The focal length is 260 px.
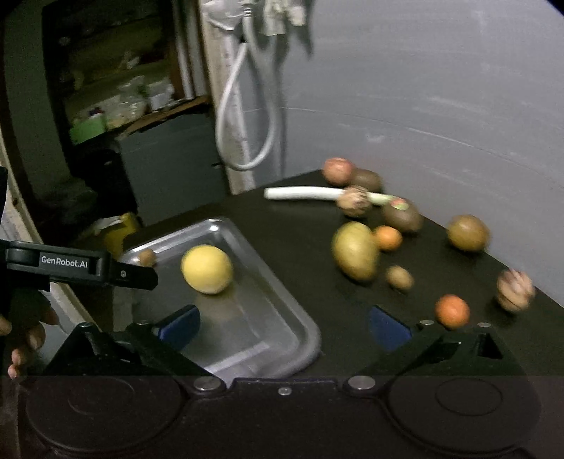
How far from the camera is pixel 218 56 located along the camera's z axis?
1.983 ft

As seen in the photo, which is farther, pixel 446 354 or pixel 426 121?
pixel 426 121

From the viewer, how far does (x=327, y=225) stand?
1.382 ft

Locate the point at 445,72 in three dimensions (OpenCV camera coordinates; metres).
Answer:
(0.227, -0.248, 0.270)

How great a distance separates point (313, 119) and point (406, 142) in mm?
272

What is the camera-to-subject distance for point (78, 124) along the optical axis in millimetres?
1245

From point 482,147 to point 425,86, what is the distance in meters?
0.13

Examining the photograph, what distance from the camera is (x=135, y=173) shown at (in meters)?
0.96

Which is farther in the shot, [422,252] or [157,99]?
[157,99]

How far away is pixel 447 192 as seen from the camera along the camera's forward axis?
363 millimetres

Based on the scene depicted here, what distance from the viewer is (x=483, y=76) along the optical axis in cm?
22.2

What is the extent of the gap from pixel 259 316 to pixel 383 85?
41.7 centimetres

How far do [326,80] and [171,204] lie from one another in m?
0.90

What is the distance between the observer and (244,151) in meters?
0.79

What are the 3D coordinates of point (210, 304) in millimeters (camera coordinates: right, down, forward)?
(-92, 72, 306)

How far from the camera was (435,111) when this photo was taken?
1.050ft

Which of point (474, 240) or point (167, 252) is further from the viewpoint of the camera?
point (167, 252)

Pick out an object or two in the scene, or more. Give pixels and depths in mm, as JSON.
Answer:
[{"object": "plain wall", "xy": [441, 88], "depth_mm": 292}, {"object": "white hose", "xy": [243, 117], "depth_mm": 725}, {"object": "grey cabinet", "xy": [169, 159], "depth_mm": 1019}]
